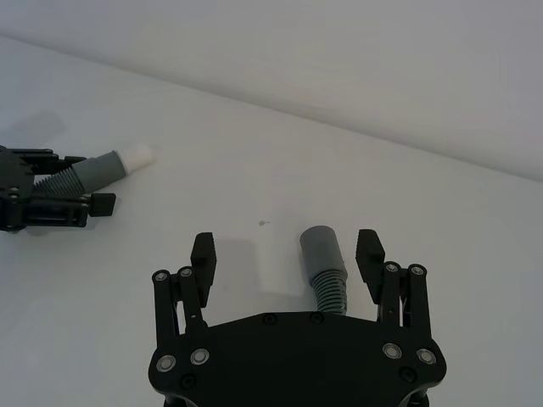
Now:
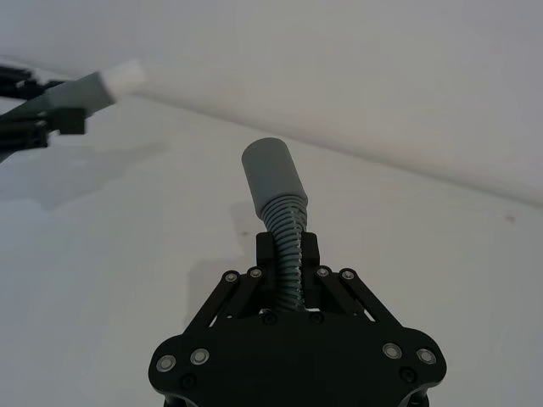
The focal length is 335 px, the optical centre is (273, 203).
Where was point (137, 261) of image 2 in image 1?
[139, 252]
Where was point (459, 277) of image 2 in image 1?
[494, 261]
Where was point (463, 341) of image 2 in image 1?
[504, 332]
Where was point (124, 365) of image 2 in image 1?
[128, 369]
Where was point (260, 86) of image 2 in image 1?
[266, 54]
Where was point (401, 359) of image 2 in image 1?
on the gripper
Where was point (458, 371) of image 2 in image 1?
[501, 367]
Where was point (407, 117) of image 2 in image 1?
[432, 84]
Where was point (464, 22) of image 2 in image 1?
out of view
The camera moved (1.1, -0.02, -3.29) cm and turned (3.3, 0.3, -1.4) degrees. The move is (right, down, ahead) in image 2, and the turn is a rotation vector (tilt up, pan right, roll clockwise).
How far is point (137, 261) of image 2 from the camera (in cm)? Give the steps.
In image 1: (139, 252)
Lens distortion: small
Without the rotation = (139, 252) rotated by (-3.3, -0.3, 1.4) degrees = (134, 269)
Parallax in y = 269 - 261 = 8 px, too small to triangulate
Depth ≈ 30.3 cm
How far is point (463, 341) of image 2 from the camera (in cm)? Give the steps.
In image 1: (504, 332)
Lens distortion: small
Without the rotation = (504, 332) rotated by (-3.3, -0.3, 1.4) degrees = (504, 360)
Parallax in x = 504 - 463 = 41 px
Pixels from centre = 504 - 273 = 231 px
Depth = (focal length × move right - pixels from centre × move ahead) / parallax = (335 × 1.1 - 231 × (-3.29)) / 41 = (368.5 - (-759.99)) / 41 = 1128.49 / 41 = 27.5 cm
